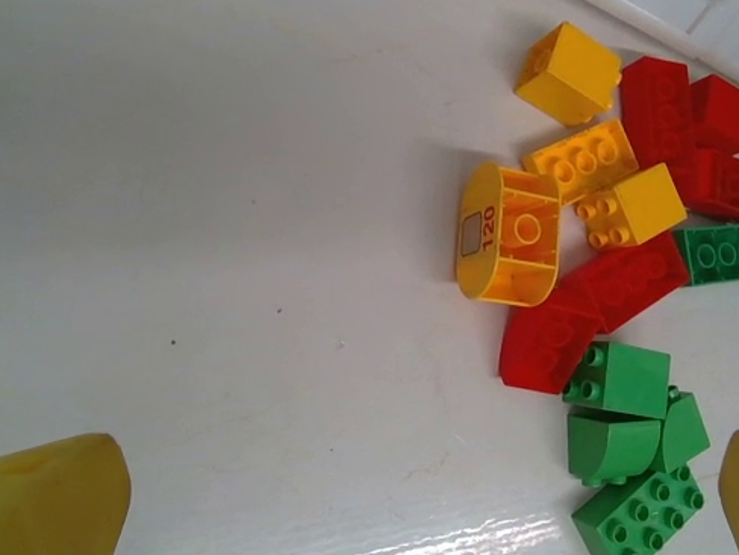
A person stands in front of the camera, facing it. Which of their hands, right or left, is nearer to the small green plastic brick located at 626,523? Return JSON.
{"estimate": "left"}

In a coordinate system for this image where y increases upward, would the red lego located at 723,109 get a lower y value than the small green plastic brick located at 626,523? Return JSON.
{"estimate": "no"}

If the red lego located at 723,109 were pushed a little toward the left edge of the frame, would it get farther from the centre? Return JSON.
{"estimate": "no"}

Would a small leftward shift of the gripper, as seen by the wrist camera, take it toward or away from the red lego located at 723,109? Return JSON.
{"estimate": "away from"}

